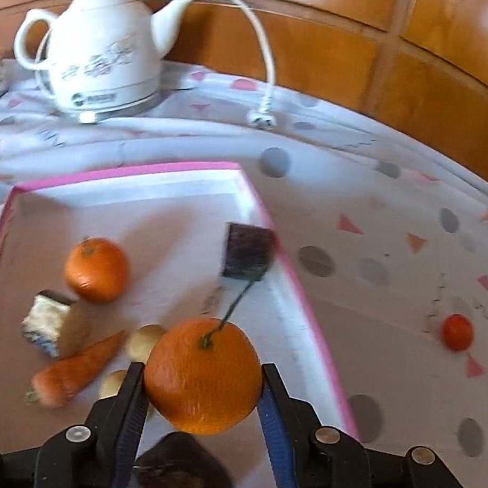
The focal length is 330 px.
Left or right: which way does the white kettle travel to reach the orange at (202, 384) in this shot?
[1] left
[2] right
2

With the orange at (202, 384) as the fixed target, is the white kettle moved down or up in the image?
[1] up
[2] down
2

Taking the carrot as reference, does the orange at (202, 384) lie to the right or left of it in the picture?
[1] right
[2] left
1

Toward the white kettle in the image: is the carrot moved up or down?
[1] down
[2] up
2

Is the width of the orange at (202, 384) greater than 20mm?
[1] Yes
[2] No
1

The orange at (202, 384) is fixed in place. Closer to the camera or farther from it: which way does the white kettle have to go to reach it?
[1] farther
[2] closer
2

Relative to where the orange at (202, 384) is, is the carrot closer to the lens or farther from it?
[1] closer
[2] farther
2

